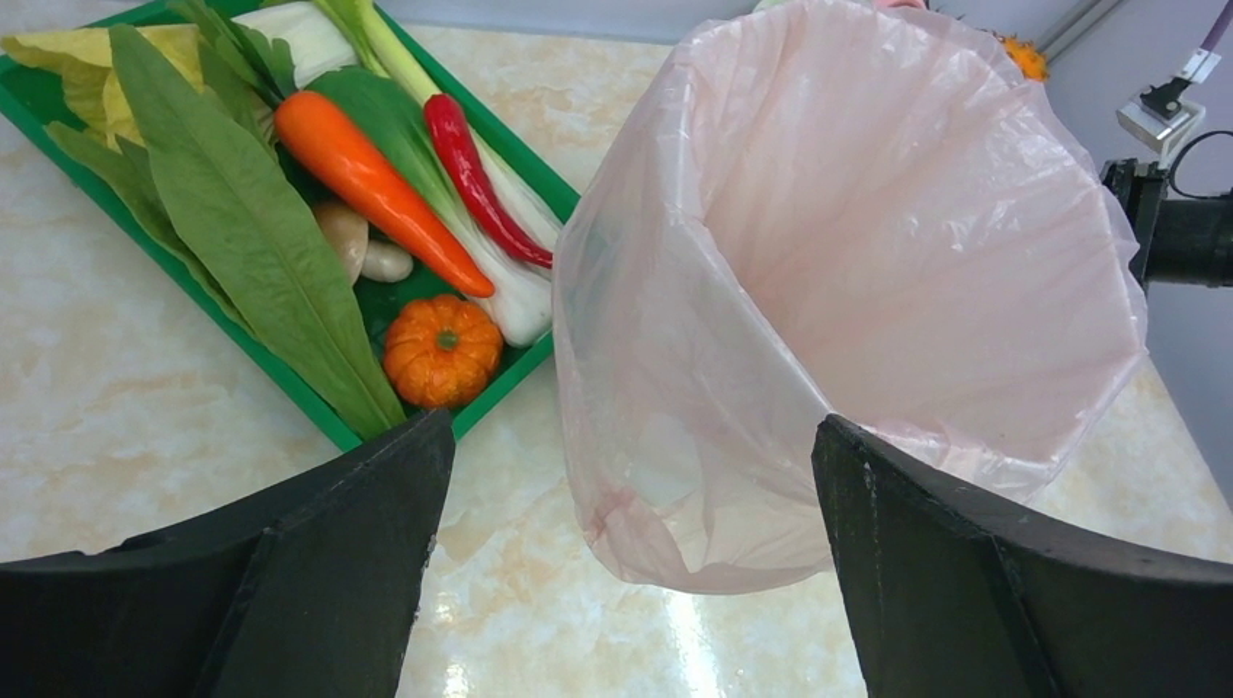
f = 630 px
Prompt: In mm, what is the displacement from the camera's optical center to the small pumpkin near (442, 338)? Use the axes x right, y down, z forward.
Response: -121, -7, 412

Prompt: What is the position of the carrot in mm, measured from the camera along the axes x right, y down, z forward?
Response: -190, -131, 390

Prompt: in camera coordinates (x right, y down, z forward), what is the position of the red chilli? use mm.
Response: -118, -138, 434

